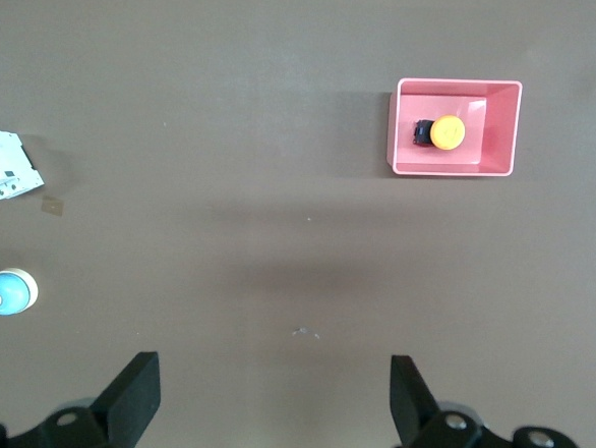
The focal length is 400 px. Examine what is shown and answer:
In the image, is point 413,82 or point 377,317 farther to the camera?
point 377,317

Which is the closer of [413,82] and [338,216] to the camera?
[413,82]

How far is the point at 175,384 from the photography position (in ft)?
1.961

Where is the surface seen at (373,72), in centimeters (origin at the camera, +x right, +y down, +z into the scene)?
(9.8, -19.5, 50.4)

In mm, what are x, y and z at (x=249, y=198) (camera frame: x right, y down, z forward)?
(-65, -35, 538)

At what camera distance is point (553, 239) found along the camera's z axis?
0.548m

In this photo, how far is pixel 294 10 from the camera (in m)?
0.489

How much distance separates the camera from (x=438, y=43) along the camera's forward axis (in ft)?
1.628

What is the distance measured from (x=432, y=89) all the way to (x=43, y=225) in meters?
0.550

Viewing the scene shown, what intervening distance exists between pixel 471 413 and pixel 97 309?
0.588 metres

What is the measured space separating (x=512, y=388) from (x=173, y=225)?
56.3cm

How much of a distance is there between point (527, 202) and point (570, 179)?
0.065 meters

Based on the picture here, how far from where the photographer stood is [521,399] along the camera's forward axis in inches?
23.65

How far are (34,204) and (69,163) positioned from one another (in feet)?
0.257

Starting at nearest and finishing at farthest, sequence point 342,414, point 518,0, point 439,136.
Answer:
point 439,136 → point 518,0 → point 342,414

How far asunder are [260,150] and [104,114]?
0.210 meters

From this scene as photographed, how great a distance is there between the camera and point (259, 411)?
607 mm

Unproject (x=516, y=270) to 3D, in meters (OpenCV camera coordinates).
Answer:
(0.314, 0.067, 0.558)

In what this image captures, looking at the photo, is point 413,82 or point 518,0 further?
point 518,0

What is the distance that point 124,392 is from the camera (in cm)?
12.2

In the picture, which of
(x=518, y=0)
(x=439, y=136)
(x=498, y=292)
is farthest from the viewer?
(x=498, y=292)

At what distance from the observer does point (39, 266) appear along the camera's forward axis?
0.560 m

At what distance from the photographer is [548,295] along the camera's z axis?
0.566 metres
